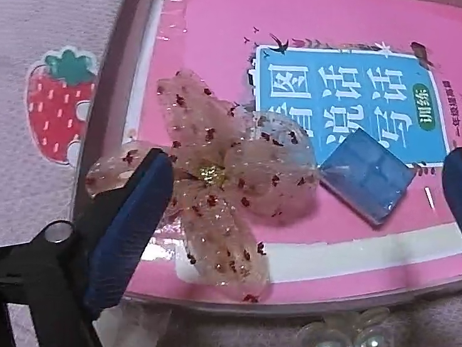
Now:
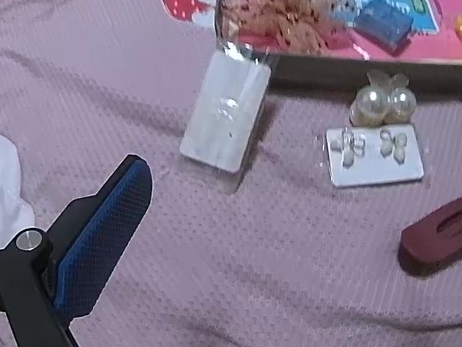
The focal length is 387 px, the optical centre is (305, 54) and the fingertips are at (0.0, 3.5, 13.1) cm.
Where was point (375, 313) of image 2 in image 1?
out of view
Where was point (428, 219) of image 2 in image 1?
out of view
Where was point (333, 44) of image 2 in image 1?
[280, 218]
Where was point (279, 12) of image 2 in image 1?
[186, 175]
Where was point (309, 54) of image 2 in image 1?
[225, 290]
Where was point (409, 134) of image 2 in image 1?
out of view
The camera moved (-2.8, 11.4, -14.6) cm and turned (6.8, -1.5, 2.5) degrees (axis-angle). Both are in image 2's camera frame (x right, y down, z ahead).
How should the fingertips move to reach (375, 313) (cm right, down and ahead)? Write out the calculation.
Same point in image 1: out of view, so can't triangulate
Depth ≈ 18.0 cm
Right of the camera ≈ 4.0 cm
Down from the camera ≈ 14.6 cm
Offset = (right, down, depth) − fingertips = (4.0, 14.6, 18.0) − (0.0, 3.5, 13.1) = (4.0, 11.1, 4.9) cm
Would closing now pinch that exact spot? no
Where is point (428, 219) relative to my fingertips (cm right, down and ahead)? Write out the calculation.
Same point in image 1: out of view, so can't triangulate
Depth ≈ 21.7 cm
Right of the camera ≈ 7.6 cm
Down from the camera ≈ 10.2 cm
Offset = (right, down, depth) − fingertips = (7.6, 10.2, 21.7) − (0.0, 3.5, 13.1) = (7.6, 6.7, 8.6) cm
Would closing now pinch that exact spot? no
